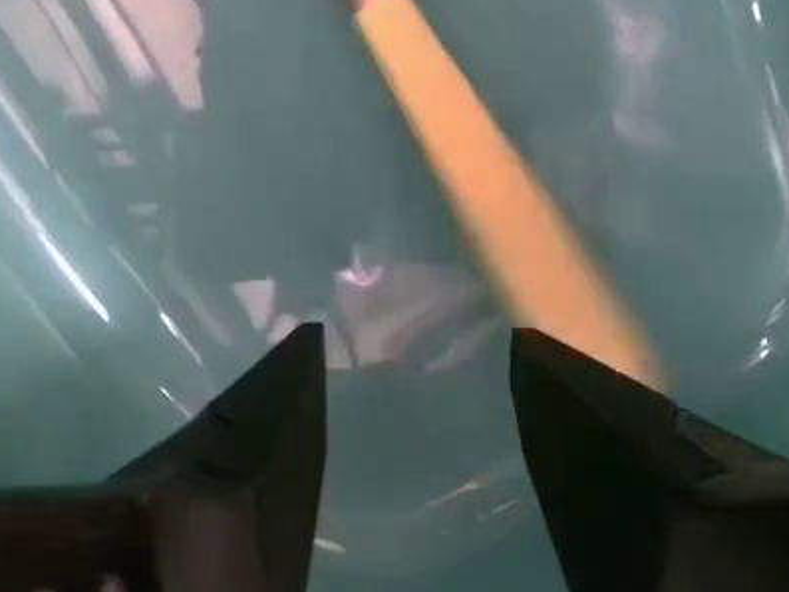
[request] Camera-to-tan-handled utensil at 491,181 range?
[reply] 5.0 inches.
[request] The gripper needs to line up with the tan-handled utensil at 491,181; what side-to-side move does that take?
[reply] Right: 0.5 inches.
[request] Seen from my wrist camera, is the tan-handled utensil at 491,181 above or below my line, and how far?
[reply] Up: 0.9 inches.
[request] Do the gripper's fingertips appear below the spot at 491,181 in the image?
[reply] Yes.
